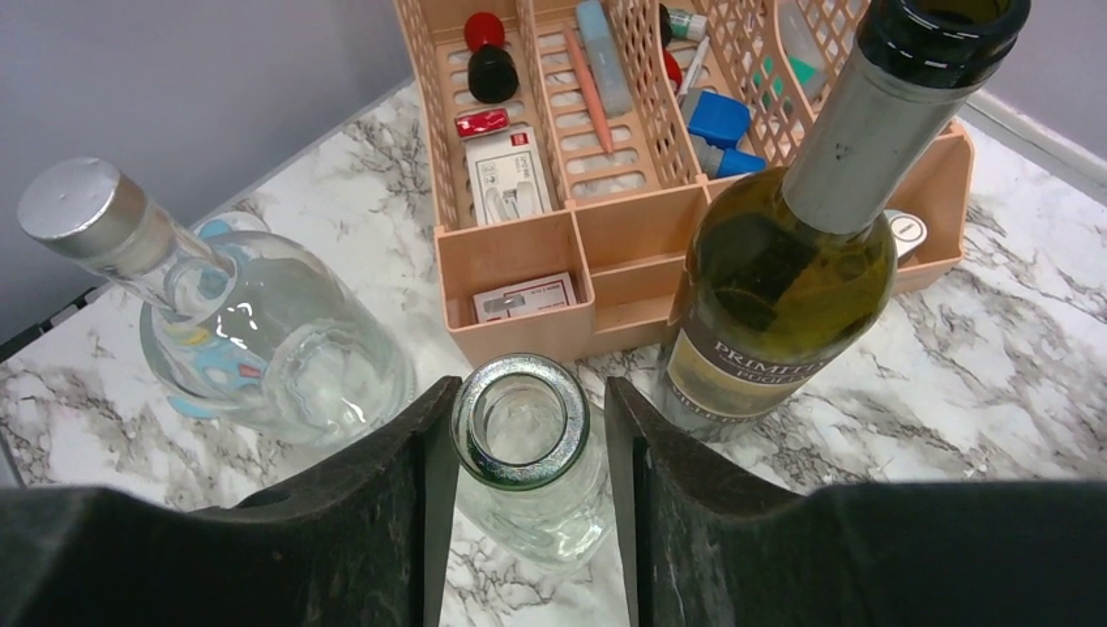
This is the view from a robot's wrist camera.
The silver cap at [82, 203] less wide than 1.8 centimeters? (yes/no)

no

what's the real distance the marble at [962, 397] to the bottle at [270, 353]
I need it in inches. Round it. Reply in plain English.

From the marble at [962, 397] to the bottle at [270, 353] it is 16 inches.

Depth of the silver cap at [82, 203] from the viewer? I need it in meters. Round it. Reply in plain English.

The silver cap at [82, 203] is at a depth of 0.18 meters.

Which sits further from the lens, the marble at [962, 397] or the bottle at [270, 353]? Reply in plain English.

Of the pair the bottle at [270, 353] and the marble at [962, 397], the one farther out is the marble.

